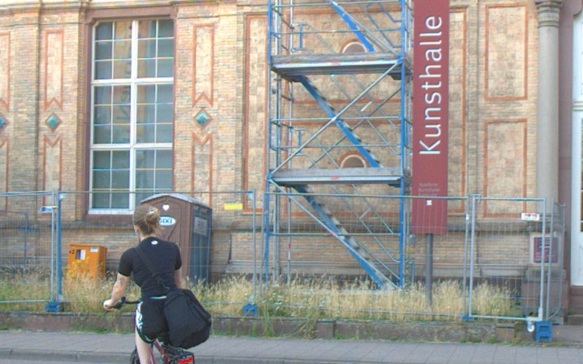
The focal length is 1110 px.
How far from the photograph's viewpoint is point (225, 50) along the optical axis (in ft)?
79.0

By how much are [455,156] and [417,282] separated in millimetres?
4533

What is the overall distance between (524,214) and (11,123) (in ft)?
38.7

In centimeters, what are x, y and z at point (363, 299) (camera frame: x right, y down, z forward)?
(118, 185, 1835)

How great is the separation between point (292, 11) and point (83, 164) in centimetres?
601

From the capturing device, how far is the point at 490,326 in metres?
17.3

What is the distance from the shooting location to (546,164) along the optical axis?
68.8ft

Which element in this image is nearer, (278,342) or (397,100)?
(278,342)

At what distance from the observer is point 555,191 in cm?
2092

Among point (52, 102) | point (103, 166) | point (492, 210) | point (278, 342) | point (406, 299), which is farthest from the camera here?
point (103, 166)

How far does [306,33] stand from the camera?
2288 centimetres

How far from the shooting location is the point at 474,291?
1758 cm

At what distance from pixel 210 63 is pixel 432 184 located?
7.47 meters

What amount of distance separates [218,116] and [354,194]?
3685mm

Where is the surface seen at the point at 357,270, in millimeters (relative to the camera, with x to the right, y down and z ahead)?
(1308, 1692, 22225)

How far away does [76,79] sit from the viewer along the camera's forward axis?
2530 cm

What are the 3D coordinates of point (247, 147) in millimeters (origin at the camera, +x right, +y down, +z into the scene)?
(-902, -667, 22981)

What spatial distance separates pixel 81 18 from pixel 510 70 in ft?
32.1

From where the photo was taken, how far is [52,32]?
25545mm

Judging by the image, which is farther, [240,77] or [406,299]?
[240,77]

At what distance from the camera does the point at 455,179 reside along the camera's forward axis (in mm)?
21852

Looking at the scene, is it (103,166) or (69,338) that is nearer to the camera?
(69,338)

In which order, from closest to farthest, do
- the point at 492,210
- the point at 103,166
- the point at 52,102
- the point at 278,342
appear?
the point at 278,342 → the point at 492,210 → the point at 52,102 → the point at 103,166
